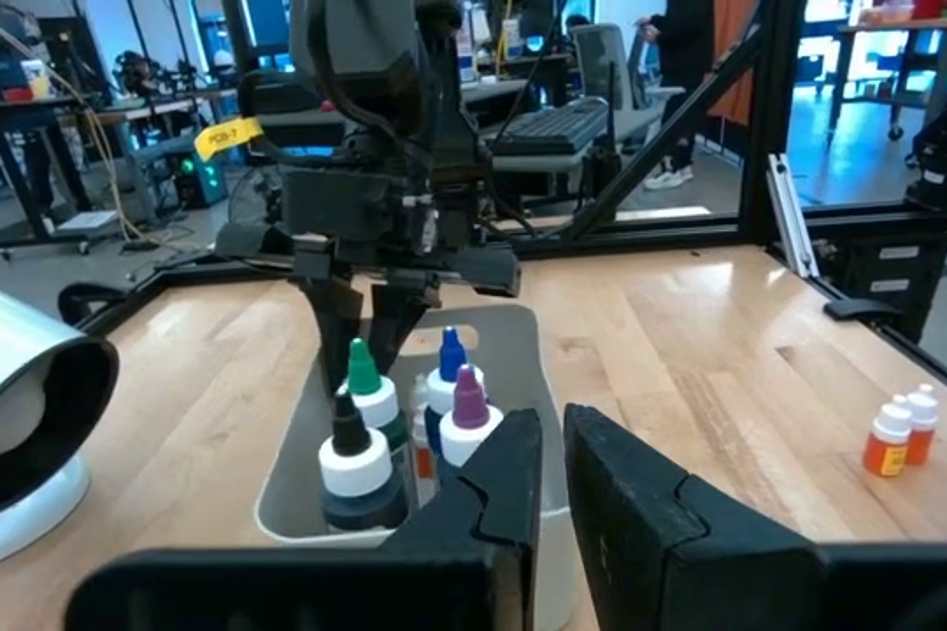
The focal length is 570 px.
Would cropping away the left half of this picture keep the white cap located at x=919, y=400 in view?
Yes
Suppose a fan blew on the white cap located at x=919, y=400 from the side that faces the centre of the picture. Which way would it get pushed, left or right?
Right
